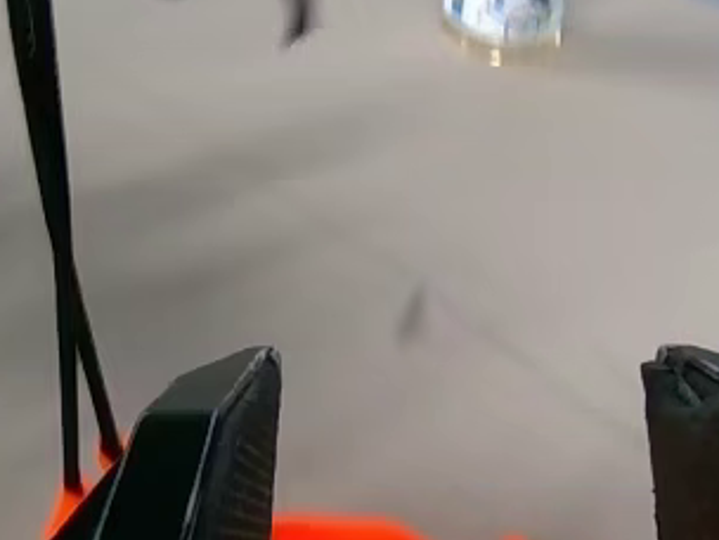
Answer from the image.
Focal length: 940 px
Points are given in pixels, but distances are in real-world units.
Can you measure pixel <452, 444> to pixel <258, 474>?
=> around 8.2in
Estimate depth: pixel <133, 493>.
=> around 2.7in
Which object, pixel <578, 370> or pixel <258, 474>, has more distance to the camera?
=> pixel <578, 370>
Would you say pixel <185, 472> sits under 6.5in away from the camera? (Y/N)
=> Y
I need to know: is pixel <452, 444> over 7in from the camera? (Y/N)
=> Y
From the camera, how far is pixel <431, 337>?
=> around 12.8in
